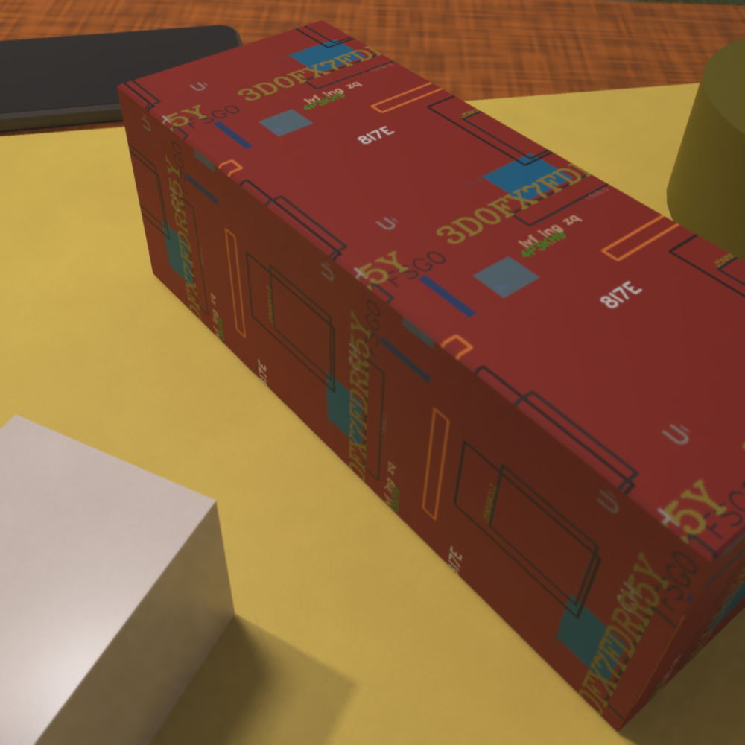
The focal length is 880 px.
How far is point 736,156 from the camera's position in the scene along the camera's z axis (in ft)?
0.946

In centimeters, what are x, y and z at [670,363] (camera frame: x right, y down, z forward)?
(6.0, -0.2, 17.6)

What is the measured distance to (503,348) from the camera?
178mm

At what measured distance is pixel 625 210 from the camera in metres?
0.213

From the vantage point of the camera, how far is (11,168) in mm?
343

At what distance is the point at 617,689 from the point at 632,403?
0.063 metres

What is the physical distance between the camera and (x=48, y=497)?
17.8 cm

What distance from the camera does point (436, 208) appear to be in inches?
8.32

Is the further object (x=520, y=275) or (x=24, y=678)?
(x=520, y=275)

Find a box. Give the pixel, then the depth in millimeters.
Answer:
[468, 339], 179 millimeters

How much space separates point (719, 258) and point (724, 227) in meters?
0.113

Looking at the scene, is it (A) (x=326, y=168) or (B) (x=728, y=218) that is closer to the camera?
(A) (x=326, y=168)

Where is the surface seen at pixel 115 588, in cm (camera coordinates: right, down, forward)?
(-4.8, 4.0, 16.4)

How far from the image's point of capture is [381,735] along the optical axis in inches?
7.54

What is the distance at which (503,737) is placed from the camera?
0.192 meters

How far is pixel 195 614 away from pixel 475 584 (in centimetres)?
6.8

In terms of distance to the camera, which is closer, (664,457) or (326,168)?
(664,457)

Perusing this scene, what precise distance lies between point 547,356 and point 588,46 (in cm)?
30.9
